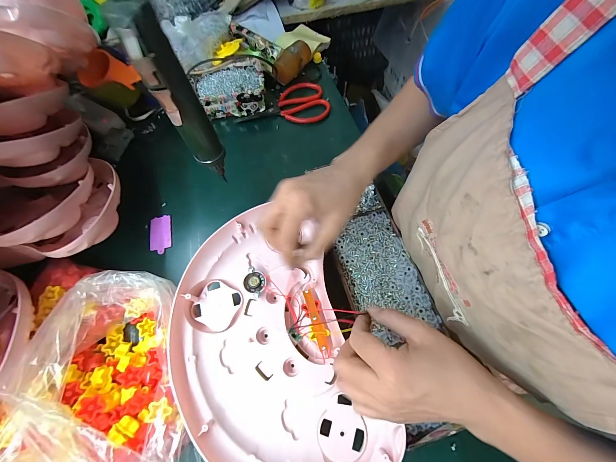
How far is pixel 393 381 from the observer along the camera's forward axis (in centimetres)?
21.3

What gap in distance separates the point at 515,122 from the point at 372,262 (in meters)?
0.232

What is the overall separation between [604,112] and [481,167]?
0.066 meters

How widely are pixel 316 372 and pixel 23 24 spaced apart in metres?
0.549

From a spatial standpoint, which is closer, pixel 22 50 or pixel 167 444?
pixel 167 444

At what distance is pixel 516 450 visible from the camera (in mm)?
214

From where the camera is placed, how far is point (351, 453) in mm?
288

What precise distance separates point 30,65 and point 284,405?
52.2cm

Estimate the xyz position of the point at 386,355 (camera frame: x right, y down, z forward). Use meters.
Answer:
(0.066, 0.105, 0.223)

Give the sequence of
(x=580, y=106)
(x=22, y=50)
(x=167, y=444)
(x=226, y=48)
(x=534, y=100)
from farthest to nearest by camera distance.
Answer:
(x=226, y=48), (x=22, y=50), (x=167, y=444), (x=534, y=100), (x=580, y=106)

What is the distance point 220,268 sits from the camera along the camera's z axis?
37.1 cm

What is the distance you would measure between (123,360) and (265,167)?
0.365 meters

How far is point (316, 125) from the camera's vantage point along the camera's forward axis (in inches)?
21.35

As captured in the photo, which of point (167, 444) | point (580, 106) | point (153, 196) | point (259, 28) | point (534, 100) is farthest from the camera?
point (259, 28)

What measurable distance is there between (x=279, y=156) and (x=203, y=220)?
0.605 feet

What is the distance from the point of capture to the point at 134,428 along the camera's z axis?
29.8 centimetres

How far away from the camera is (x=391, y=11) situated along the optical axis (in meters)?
0.673

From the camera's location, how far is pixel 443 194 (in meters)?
0.238

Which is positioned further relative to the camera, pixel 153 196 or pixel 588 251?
pixel 153 196

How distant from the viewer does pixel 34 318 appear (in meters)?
0.338

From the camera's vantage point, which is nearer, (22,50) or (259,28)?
(22,50)

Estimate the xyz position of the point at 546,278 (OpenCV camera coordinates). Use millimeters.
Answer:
(153, 31, 169)

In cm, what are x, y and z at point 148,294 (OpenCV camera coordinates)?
(-22.0, 8.8, 36.4)
